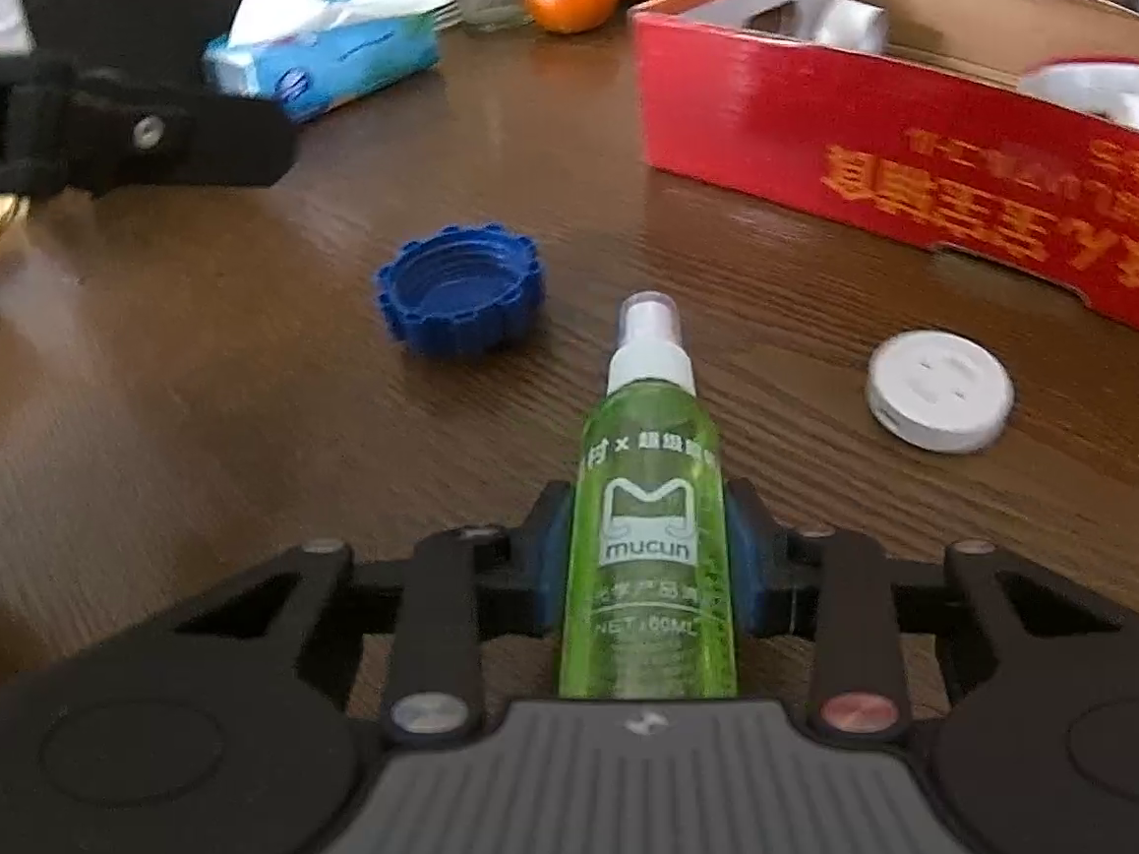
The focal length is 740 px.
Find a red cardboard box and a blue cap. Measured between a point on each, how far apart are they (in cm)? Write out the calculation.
Red cardboard box: at (917, 146), depth: about 23.4 cm
Blue cap: at (462, 292), depth: about 23.2 cm
Difference across the image: about 16.0 cm
Depth difference = 23.4 - 23.2 = 0.2 cm
Straight-line distance = sqrt(difference across the image^2 + depth difference^2) = sqrt(16.0^2 + 0.2^2) = 16.0 cm
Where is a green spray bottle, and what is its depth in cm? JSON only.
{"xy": [648, 612], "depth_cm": 11.0}
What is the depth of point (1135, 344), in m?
0.21
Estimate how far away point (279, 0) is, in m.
0.35
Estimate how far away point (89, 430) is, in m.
0.21
